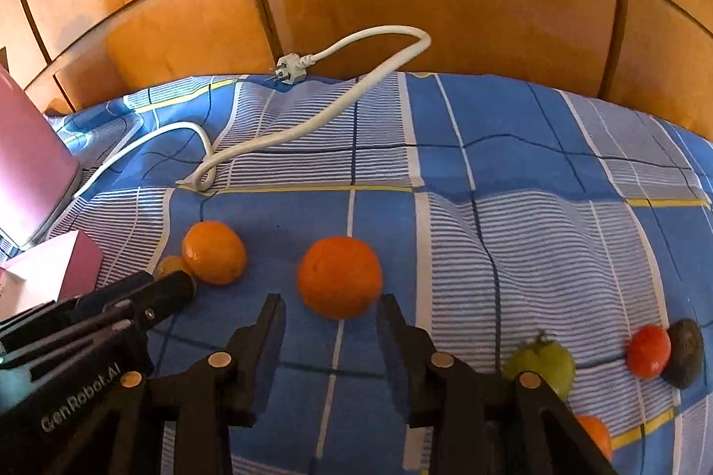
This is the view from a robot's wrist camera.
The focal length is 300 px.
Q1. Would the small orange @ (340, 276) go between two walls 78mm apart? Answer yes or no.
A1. Yes

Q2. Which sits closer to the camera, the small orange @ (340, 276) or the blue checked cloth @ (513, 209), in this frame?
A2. small orange

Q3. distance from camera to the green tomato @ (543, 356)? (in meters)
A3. 0.088

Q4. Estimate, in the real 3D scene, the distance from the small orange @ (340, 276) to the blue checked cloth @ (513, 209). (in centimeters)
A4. 11.1

